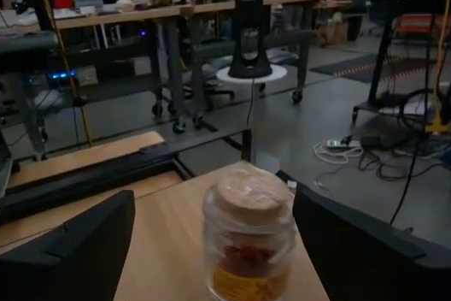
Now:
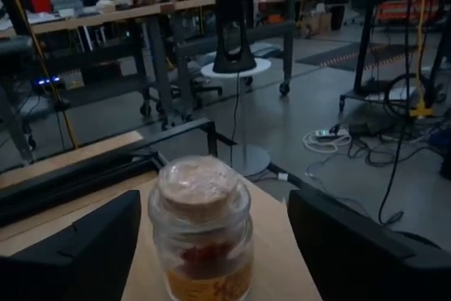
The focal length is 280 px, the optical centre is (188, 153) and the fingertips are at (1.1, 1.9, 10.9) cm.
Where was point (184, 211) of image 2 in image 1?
[239, 214]
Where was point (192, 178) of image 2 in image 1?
[247, 186]
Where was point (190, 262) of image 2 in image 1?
[233, 259]
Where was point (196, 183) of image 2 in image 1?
[252, 190]
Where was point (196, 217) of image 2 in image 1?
[248, 220]
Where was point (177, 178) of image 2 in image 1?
[234, 184]
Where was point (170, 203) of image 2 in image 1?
[228, 204]
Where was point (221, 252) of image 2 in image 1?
[264, 255]
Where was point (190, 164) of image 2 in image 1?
[244, 173]
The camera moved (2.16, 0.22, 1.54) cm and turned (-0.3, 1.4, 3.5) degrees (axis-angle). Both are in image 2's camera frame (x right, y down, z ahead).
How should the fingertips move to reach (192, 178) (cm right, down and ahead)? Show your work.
Match in image 1: (247, 186)
Lens distortion: small
With the camera's turn undone = (247, 186) rotated by (0.3, -1.4, -3.5) degrees = (242, 181)
Parallax in x = 242 - 192 = 50 px
Pixels from centre = 242 - 188 = 54 px
Depth = (focal length × move right - pixels from centre × move ahead) / parallax = (280 × 2.16 - 54 × 1.54) / 50 = (604.8 - 83.16) / 50 = 521.64 / 50 = 10.4 cm
Right of the camera = (x - centre x) × depth / focal length = (192 - 188) × 10.4 / 280 = 0.1 cm
Down from the camera = (y - centre y) × depth / focal length = (178 - 153) × 10.4 / 280 = 0.9 cm
Offset = (right, down, depth) - fingertips = (0.1, 0.9, 10.4) - (1.1, 1.9, 10.9) = (-1.0, -1.0, -0.5) cm
Would closing now pinch that exact spot? maybe
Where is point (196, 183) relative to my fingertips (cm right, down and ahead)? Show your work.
Match in image 1: (252, 190)
Lens distortion: small
With the camera's turn undone = (252, 190) rotated by (0.3, -1.4, -3.5) degrees = (247, 185)
Parallax in x = 247 - 196 = 51 px
Pixels from centre = 247 - 188 = 59 px
Depth = (focal length × move right - pixels from centre × move ahead) / parallax = (280 × 2.16 - 59 × 1.54) / 51 = (604.8 - 90.86) / 51 = 513.94 / 51 = 10.1 cm
Right of the camera = (x - centre x) × depth / focal length = (196 - 188) × 10.1 / 280 = 0.3 cm
Down from the camera = (y - centre y) × depth / focal length = (183 - 153) × 10.1 / 280 = 1.1 cm
Offset = (right, down, depth) - fingertips = (0.3, 1.1, 10.1) - (1.1, 1.9, 10.9) = (-0.8, -0.8, -0.8) cm
Would closing now pinch that exact spot? maybe
